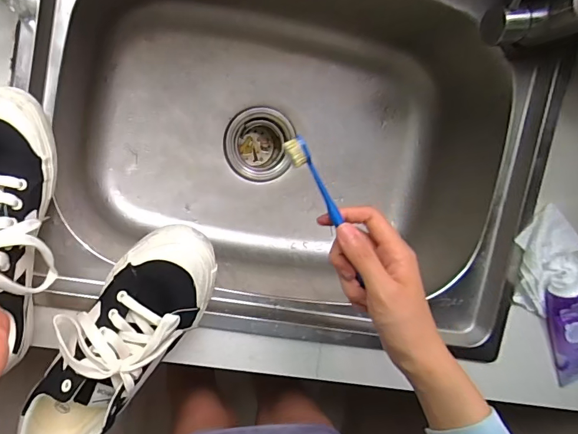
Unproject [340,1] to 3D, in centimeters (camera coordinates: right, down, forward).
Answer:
(6.9, -30.7, 62.3)

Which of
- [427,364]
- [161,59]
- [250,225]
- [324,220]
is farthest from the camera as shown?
[250,225]

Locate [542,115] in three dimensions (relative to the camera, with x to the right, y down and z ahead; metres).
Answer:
(0.288, -0.119, 0.552)

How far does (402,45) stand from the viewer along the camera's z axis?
65.3cm

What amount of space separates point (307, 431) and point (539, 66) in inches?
23.03

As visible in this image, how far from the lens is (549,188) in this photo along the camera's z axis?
0.651 metres

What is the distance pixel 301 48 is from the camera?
0.646 metres

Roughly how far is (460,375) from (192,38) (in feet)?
1.712

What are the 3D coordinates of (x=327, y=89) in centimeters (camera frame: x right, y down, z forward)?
(5.4, -19.7, 67.6)

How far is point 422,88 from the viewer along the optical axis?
0.662 metres

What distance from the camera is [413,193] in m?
0.687

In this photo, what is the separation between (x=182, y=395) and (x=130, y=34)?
2.122ft

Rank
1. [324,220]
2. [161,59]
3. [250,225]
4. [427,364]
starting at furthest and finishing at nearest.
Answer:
[250,225] → [161,59] → [324,220] → [427,364]

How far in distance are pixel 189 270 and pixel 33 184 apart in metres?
0.167

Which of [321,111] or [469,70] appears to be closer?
[469,70]

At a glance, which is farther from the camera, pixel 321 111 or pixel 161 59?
pixel 321 111

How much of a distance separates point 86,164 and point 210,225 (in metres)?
0.203

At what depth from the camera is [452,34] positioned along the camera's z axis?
0.605 meters

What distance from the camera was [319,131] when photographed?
27.21 inches

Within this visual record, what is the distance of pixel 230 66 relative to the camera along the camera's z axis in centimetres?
62.5

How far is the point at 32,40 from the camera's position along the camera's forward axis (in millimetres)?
387

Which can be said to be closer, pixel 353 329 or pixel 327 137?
pixel 353 329

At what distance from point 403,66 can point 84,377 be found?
0.590 metres
